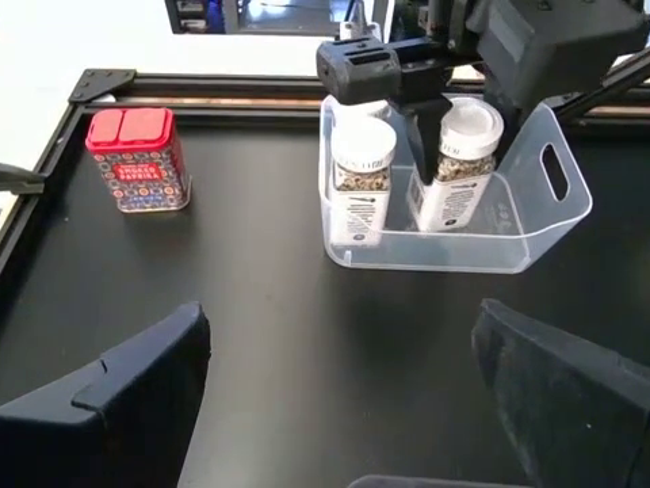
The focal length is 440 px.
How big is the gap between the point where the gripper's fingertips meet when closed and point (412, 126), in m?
0.196

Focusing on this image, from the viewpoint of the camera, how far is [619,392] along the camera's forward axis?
65mm

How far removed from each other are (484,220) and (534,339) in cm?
34.8

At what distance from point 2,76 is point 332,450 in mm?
2442

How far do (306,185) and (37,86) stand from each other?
2085mm

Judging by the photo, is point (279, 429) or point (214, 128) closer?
point (279, 429)

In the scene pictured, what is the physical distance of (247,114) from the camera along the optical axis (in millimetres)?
470

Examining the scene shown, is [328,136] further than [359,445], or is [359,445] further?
[328,136]

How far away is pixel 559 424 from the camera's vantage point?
0.078m

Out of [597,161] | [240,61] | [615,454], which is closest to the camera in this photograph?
[615,454]

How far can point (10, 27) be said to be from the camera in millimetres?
2213

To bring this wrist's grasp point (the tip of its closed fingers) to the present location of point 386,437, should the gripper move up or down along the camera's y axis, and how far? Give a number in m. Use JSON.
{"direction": "down", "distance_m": 0.111}

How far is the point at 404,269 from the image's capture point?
0.377 m

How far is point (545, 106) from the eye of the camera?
38.1 cm

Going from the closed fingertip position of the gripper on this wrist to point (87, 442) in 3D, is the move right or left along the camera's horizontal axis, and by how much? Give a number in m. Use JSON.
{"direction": "left", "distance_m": 0.034}

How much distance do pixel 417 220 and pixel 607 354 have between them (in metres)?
0.288

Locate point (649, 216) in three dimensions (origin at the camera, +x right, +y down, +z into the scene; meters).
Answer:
(0.303, -0.026, 0.425)

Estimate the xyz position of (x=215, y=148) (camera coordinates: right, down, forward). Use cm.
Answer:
(-11.5, -10.0, 45.6)

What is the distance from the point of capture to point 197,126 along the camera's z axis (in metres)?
0.475

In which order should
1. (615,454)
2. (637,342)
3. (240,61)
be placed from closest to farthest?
1. (615,454)
2. (637,342)
3. (240,61)

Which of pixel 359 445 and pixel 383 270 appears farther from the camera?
pixel 383 270

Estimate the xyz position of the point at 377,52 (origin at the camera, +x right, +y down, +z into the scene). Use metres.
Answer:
(0.028, -0.103, 0.239)

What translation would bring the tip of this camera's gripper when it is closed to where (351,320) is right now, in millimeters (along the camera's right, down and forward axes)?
(16, 40, 239)

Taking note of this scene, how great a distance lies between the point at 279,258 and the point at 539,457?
308mm

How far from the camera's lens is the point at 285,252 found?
0.383 m

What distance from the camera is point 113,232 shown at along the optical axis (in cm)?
38.8

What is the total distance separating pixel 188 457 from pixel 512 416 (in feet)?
0.834
